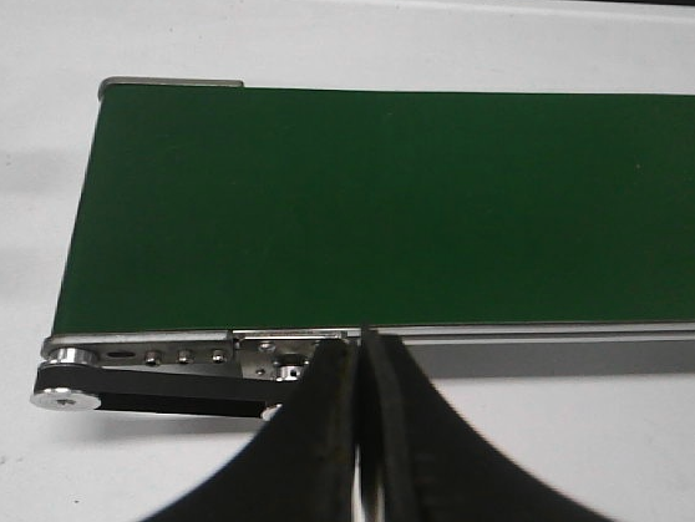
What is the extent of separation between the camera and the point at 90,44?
0.455m

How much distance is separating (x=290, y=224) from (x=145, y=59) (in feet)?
0.747

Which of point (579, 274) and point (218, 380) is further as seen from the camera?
point (579, 274)

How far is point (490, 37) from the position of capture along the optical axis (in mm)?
496

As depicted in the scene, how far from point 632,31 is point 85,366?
494 millimetres

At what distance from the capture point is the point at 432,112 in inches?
13.97

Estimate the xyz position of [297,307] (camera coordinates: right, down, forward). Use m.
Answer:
(-0.024, 0.022, 0.288)

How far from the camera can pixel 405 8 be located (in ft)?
1.663

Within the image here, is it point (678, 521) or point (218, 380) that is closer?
point (218, 380)

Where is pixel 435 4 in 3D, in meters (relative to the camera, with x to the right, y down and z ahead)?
(0.075, -0.218, 0.512)

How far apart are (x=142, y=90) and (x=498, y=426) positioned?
0.892ft

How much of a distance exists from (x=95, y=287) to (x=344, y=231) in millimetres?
120

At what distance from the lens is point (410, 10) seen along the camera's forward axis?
507 mm

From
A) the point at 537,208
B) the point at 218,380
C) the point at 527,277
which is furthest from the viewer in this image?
the point at 537,208

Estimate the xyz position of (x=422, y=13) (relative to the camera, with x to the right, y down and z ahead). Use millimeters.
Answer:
(63, -208, 506)

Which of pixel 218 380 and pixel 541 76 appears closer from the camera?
pixel 218 380

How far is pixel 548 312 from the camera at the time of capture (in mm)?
296

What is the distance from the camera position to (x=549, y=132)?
13.98 inches

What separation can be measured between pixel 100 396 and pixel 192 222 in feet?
0.300

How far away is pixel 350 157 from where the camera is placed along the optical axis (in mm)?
335

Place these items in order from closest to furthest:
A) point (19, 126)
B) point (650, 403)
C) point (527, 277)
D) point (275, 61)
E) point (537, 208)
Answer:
point (527, 277)
point (537, 208)
point (650, 403)
point (19, 126)
point (275, 61)

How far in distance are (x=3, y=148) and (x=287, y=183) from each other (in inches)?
8.27

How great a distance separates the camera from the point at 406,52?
0.480m
